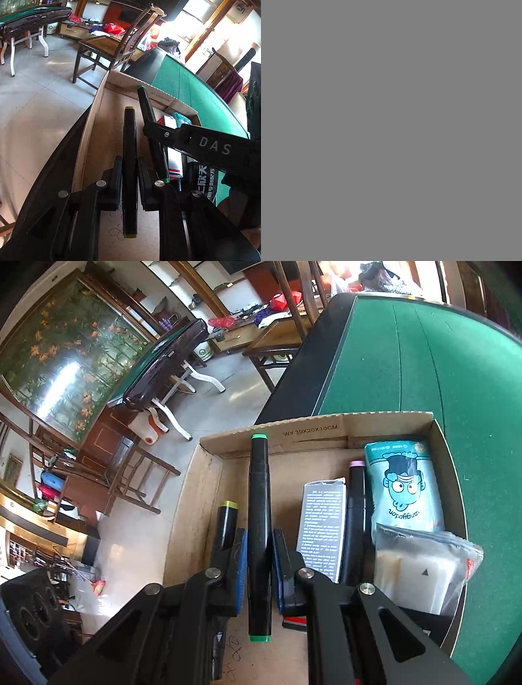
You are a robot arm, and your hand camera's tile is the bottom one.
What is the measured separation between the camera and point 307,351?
0.250 m

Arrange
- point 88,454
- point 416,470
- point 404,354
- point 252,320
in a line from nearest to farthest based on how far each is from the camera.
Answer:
point 416,470 < point 404,354 < point 252,320 < point 88,454

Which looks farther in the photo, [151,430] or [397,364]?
[151,430]

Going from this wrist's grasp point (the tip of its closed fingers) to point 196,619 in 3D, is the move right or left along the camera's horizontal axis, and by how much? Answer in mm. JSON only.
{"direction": "left", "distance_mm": 22}

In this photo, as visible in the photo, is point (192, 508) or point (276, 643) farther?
point (192, 508)

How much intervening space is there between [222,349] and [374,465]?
261.1 centimetres

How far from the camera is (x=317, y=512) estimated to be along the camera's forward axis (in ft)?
0.388

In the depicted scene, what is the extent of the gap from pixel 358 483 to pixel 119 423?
9.095 feet

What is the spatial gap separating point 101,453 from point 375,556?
2.802 meters

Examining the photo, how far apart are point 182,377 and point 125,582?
1.970m

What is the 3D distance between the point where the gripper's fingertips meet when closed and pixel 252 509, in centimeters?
2.0

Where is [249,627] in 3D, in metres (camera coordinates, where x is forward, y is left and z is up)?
(0.097, 0.005, -0.085)

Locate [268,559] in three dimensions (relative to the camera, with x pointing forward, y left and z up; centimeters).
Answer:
(11.4, -0.6, -4.6)

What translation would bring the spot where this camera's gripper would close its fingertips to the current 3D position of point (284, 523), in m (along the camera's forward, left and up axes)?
(0.024, -0.019, 0.005)

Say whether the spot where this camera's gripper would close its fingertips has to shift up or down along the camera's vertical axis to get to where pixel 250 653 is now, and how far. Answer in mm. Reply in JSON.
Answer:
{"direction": "down", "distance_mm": 101}

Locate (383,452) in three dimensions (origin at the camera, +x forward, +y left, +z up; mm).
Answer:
(121, -87, 21)

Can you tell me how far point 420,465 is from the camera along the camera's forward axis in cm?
10.6

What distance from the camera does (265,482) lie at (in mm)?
139

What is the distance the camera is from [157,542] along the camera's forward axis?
4.533ft

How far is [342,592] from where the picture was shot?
7.0 cm

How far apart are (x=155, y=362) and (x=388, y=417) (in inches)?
55.94

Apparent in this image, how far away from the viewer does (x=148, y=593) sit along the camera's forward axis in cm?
6.4

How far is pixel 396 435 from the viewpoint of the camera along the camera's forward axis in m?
0.120

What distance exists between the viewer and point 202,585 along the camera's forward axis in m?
0.072

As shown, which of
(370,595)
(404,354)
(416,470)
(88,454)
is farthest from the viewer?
(88,454)

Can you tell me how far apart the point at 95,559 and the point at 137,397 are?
2.371 metres

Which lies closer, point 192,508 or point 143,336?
point 192,508
